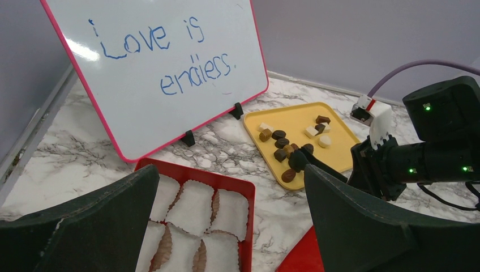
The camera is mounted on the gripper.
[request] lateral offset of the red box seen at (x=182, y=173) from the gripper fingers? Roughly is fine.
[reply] Looks like 9 cm left.
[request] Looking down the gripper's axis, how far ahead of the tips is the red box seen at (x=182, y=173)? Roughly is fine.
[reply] 15 cm along the approach axis.
